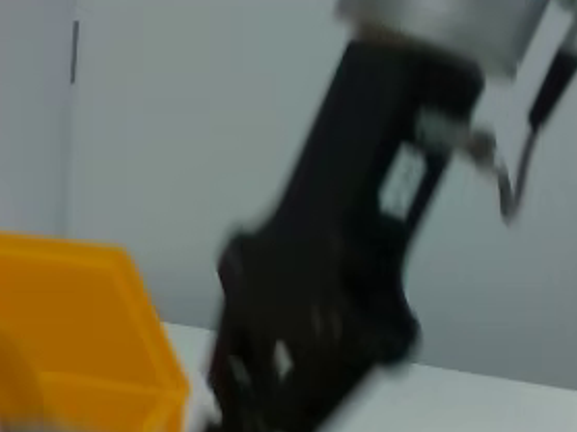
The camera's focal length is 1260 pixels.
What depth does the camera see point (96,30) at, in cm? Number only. 90.0
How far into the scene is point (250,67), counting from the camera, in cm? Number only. 89.8
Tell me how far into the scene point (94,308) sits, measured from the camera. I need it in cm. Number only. 54.3
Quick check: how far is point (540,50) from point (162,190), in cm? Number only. 28.1
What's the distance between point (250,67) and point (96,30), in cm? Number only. 11.3
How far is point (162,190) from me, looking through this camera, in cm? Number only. 91.8
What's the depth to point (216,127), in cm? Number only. 90.7
